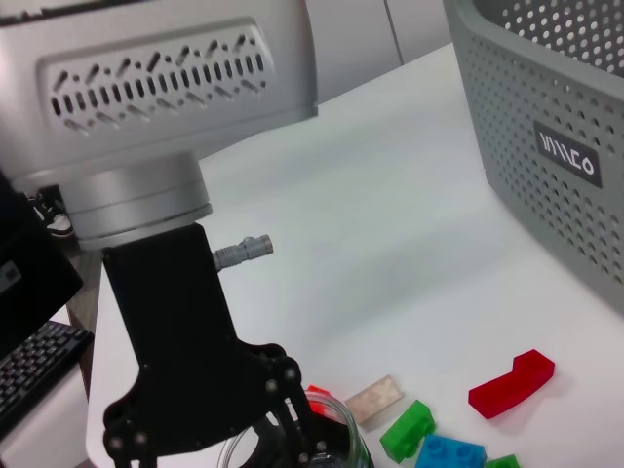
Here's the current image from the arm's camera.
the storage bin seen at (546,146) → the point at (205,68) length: 0.207 m.
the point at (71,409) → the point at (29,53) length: 0.681 m.
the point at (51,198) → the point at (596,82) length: 2.198 m.
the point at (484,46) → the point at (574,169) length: 0.094 m.
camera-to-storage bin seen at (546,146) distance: 0.323 m.
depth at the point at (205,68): 0.192 m.
